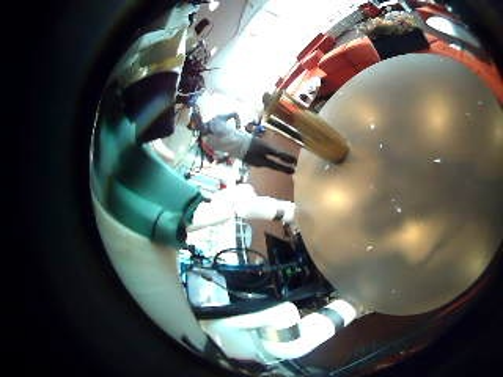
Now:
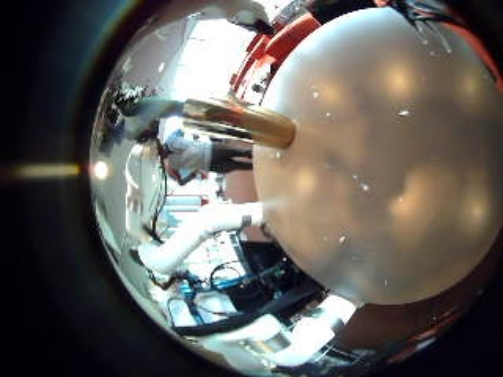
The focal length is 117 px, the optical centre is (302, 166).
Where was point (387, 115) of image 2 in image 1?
[425, 162]
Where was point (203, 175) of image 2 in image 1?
[228, 161]
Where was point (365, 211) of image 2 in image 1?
[392, 231]
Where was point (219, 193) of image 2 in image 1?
[238, 183]
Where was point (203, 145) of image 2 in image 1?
[244, 136]
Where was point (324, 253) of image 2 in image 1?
[346, 261]
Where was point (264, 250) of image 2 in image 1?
[280, 248]
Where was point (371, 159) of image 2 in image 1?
[406, 193]
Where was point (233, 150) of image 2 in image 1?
[269, 148]
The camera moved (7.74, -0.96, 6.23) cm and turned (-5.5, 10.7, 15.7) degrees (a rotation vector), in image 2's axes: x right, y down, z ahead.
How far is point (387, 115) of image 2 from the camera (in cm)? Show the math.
Same point in image 1: (425, 162)
Lens distortion: too large to triangulate
Depth by eye ≈ 16.8 cm
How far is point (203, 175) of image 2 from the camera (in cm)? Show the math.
Same point in image 1: (228, 161)
Lens distortion: too large to triangulate
Depth by eye ≈ 360.9 cm
